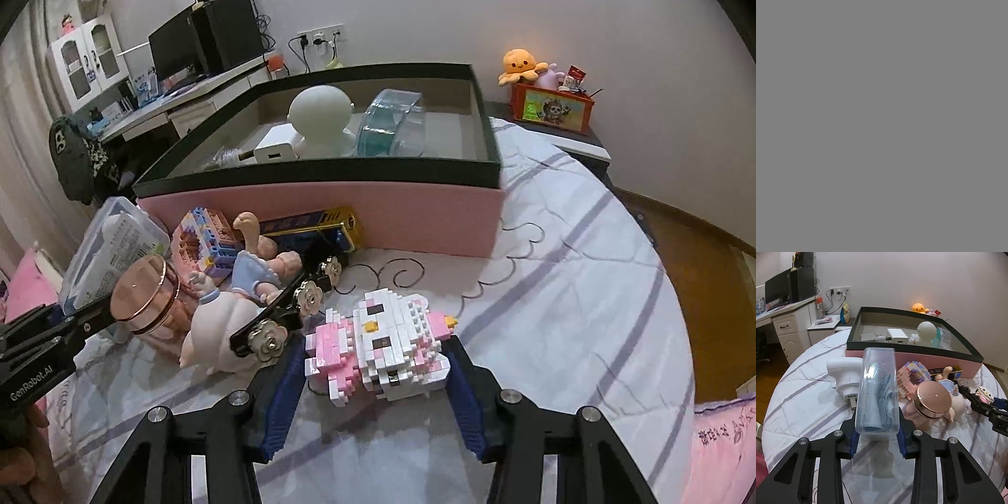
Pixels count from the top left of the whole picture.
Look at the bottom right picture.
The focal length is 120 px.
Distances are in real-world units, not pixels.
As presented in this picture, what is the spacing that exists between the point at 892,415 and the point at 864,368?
0.05 m

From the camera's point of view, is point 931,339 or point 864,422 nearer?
point 864,422

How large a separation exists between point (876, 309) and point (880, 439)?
34.6 centimetres

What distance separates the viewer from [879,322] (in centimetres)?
35.0

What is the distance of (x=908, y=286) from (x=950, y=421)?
137.6 cm

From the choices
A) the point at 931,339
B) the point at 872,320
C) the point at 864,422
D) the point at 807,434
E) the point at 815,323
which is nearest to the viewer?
the point at 864,422

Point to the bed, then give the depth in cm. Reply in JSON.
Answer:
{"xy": [802, 403], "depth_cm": 14.0}

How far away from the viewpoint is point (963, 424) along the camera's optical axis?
0.480ft

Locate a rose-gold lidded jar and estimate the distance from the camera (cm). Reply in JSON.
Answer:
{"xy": [932, 399], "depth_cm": 11.6}

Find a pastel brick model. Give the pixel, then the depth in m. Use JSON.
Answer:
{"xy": [910, 374], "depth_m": 0.167}

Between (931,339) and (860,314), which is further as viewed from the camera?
(860,314)

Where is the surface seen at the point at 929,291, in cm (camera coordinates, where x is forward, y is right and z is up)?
(101.8, 55.2, 97.6)

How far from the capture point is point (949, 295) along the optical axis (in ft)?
3.30

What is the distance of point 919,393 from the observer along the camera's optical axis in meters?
0.12

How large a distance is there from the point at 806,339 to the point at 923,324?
3.804 ft

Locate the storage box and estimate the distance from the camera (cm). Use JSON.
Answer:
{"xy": [919, 359], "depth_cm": 18.1}

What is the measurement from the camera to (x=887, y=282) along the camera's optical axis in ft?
3.18

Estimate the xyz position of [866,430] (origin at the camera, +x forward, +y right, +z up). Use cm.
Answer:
(7.8, -1.0, -3.7)

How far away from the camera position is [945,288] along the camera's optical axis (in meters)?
0.96

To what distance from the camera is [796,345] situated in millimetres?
911

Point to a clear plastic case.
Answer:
(877, 395)

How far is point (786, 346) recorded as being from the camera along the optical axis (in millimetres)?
890
